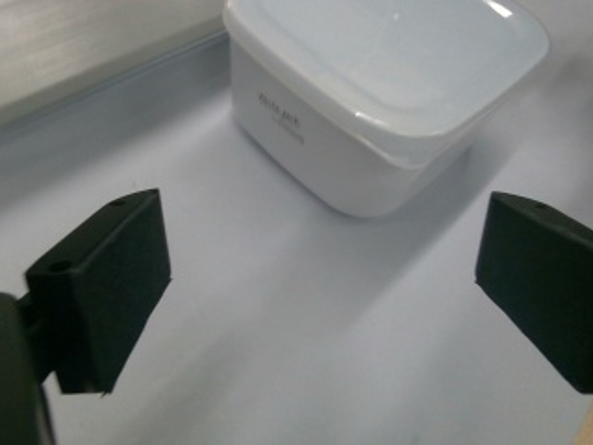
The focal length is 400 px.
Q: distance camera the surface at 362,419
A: 14.4 centimeters
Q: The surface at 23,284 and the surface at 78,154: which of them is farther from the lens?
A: The surface at 78,154
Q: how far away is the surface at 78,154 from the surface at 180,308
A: 9.1 centimeters
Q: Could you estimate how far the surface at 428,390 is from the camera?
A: 15.3 centimeters
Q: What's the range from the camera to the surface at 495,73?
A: 16.0 centimeters
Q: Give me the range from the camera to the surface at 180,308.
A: 15.6 centimeters
